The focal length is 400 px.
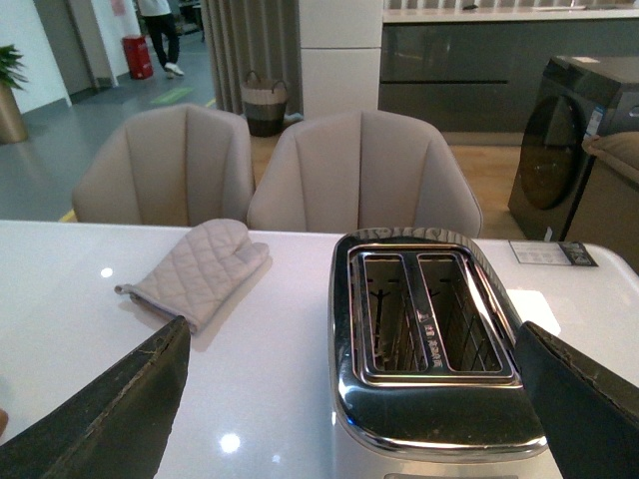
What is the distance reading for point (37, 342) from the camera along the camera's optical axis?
55.4 cm

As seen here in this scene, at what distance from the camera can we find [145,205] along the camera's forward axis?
1.024 metres

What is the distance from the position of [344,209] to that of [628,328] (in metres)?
0.564

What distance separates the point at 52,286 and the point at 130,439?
2.337ft

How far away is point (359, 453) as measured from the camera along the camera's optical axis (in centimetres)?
25.3

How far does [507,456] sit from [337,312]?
15.0 centimetres

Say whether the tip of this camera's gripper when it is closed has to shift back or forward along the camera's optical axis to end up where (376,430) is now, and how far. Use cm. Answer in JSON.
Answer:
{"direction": "forward", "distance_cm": 13.7}

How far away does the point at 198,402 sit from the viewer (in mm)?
472

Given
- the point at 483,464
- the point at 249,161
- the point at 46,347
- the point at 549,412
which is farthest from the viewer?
the point at 249,161

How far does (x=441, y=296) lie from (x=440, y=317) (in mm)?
29

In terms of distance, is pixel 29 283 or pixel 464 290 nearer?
pixel 464 290

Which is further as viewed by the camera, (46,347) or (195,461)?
(46,347)

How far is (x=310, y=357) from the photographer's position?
1.731 feet

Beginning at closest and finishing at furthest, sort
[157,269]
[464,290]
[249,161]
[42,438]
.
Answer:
[42,438] → [464,290] → [157,269] → [249,161]

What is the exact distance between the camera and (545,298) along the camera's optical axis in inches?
24.38

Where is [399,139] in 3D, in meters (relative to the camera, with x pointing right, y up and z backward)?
(0.179, 0.232, -0.883)

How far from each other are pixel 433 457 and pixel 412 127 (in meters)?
0.773

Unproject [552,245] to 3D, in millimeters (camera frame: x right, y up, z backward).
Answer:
(433, -4, -733)

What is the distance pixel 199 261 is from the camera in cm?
66.0

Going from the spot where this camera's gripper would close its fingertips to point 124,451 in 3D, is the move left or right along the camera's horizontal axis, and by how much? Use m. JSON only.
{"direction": "left", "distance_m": 0.044}

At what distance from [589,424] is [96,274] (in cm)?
74.8

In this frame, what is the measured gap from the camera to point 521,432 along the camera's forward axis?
0.772 feet

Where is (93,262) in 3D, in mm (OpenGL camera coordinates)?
(-409, -35, -714)

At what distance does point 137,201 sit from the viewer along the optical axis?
1.020 metres

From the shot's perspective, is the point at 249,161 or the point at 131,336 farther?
the point at 249,161

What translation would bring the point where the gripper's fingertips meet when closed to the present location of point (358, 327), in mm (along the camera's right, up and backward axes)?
(23, -43, -209)

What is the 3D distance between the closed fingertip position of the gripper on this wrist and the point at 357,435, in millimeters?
171
